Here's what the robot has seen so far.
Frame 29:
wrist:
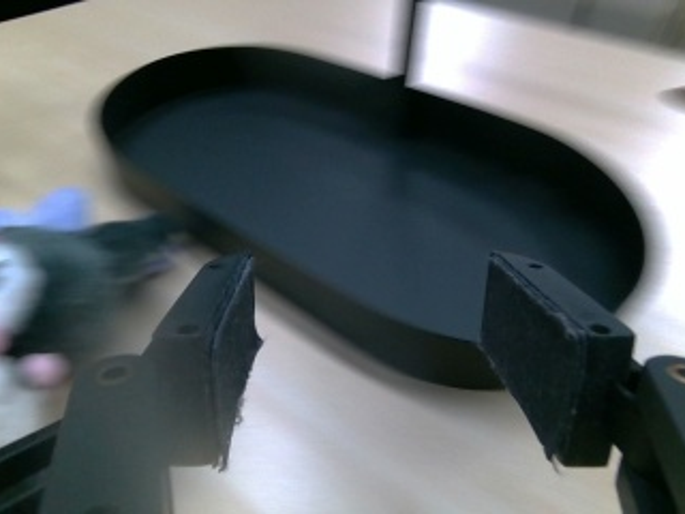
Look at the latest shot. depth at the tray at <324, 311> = 18.3 cm.
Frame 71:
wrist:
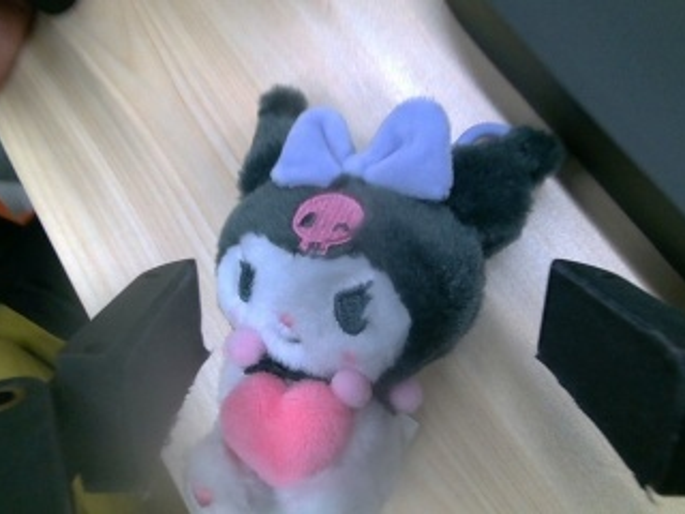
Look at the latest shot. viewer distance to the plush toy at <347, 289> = 9.4 cm.
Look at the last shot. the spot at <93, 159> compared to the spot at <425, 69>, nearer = The spot at <425, 69>.
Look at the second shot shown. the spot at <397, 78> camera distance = 16.4 cm.
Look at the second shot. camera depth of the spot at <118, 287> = 18.1 cm.
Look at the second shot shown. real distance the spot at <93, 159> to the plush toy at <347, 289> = 15.1 cm.
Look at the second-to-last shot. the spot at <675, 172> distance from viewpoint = 28.1 cm.
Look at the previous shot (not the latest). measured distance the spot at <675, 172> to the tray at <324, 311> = 23.8 cm.
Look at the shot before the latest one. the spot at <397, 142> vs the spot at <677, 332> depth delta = 9.4 cm.
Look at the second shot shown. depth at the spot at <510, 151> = 10.7 cm.
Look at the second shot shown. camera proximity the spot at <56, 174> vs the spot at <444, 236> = The spot at <444, 236>.
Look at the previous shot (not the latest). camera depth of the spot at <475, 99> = 34.3 cm.
